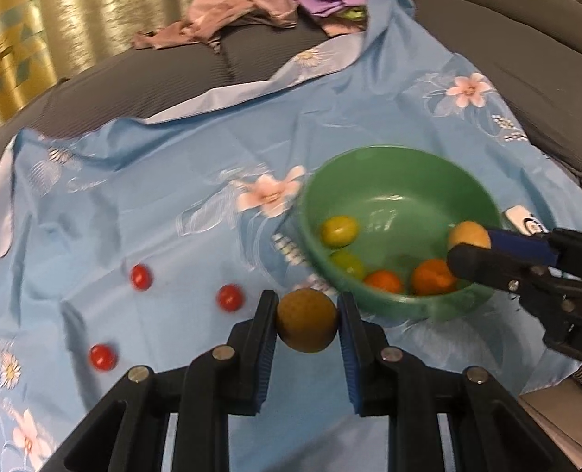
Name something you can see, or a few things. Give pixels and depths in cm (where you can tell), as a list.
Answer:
- brown round fruit (307,319): 10.1 cm
- grey sofa (542,33)
- green bowl (385,176): 33.4 cm
- blue flowered cloth (148,185): 42.9 cm

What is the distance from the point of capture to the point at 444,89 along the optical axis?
549mm

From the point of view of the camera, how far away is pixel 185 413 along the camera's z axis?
55 millimetres

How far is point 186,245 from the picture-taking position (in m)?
0.332

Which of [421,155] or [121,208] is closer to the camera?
[421,155]

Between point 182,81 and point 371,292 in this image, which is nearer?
point 371,292

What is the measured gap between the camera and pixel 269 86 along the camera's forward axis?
542mm

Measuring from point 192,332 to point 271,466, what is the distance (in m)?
0.155

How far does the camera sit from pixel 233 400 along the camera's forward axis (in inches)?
2.63

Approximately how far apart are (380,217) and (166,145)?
434 millimetres

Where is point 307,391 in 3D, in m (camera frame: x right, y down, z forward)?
(0.013, 0.134, 0.219)

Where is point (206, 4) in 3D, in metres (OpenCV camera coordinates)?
(-0.199, -0.509, 0.454)

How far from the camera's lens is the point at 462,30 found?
1.732 ft

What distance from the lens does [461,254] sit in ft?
0.399

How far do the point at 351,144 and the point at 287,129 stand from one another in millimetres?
119

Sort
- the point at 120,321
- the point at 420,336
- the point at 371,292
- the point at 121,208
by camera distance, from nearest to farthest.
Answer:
the point at 371,292, the point at 420,336, the point at 120,321, the point at 121,208

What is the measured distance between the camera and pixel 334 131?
484 millimetres

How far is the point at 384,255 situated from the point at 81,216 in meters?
0.466
